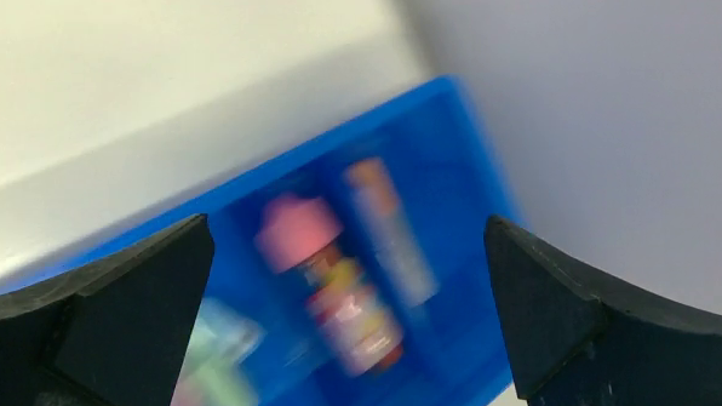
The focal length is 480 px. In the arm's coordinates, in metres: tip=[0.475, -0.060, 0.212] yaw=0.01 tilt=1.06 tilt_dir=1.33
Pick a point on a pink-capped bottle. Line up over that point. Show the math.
Pink-capped bottle: at (299, 233)
Going straight down, the gripper lands at: (247, 229)
Offset right in the picture ≈ 0.027 m
Offset up in the picture ≈ -0.003 m
Picture right, in the arm's axes = (cos(yaw), sin(yaw)) = (cos(0.01), sin(0.01)) = (1.000, 0.010)
Picture up, in the arm's axes = (-sin(yaw), cos(yaw)) = (-0.010, 1.000)
Move = offset right * picture right + offset up * picture up = 0.027 * (1.000, 0.010) + (-0.003) * (-0.010, 1.000) = (0.027, -0.003) m
Goal = tip + move = (0.475, -0.060) + (0.027, -0.003) = (0.502, -0.063) m
Distance to move = sqrt(0.027^2 + (-0.003)^2) = 0.027 m
Lined up already (within 0.02 m)? 0.027 >= 0.02, so no
